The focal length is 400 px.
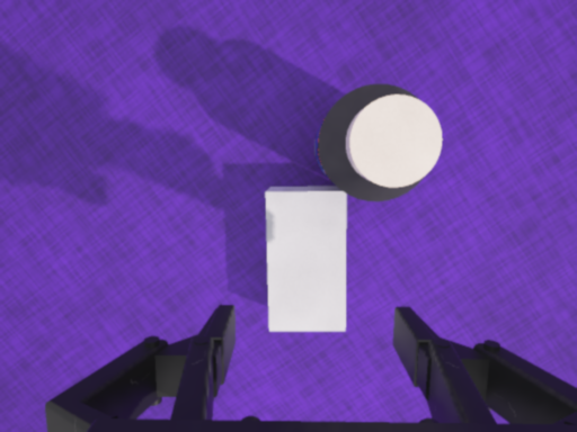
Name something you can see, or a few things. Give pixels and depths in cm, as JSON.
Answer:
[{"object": "block", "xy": [307, 259], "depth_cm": 21.7}, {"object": "bottle", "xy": [378, 142], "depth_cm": 13.1}]

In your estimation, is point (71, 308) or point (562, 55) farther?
point (71, 308)

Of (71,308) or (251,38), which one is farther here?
(71,308)

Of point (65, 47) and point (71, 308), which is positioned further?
point (71, 308)

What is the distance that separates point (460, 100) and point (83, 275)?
0.256 meters

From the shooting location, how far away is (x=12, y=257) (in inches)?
10.15

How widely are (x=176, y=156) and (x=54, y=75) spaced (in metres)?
0.086

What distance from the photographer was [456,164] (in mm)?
238

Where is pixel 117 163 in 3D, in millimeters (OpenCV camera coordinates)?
(-105, -32, 246)

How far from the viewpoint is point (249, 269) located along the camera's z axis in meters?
0.253

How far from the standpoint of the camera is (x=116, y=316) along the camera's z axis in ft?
0.858

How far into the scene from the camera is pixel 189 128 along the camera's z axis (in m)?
0.241

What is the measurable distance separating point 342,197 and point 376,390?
13.8 centimetres

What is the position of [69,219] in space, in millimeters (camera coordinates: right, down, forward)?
(-139, 2, 253)

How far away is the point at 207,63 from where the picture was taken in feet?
0.769

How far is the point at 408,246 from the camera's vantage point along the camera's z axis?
0.247 meters

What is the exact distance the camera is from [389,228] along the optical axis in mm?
245

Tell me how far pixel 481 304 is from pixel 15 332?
304mm
